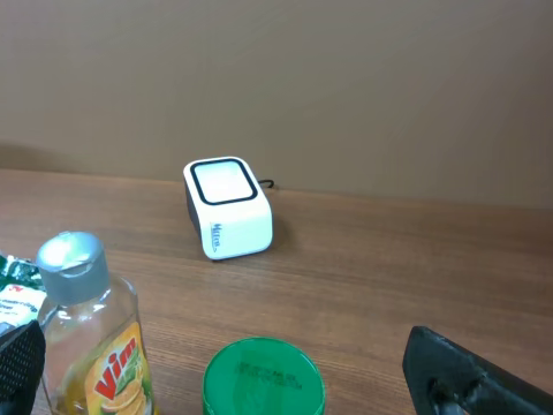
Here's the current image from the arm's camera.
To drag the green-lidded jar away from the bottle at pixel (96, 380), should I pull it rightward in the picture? yes
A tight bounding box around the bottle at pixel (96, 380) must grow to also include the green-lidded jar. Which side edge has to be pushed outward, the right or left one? right
